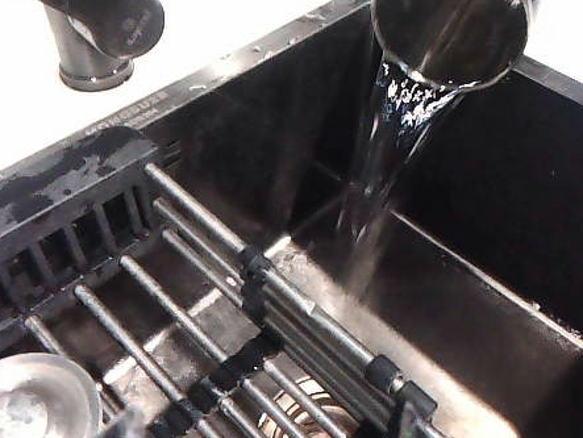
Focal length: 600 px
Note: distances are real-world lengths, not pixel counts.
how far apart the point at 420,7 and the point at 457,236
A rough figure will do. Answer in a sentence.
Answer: It's about 11 inches.
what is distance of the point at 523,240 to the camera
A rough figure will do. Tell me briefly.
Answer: About 20 inches.
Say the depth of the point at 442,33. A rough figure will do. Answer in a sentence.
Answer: It's 13 inches away.
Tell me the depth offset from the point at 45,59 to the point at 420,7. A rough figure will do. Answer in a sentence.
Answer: My estimate is -4 inches.
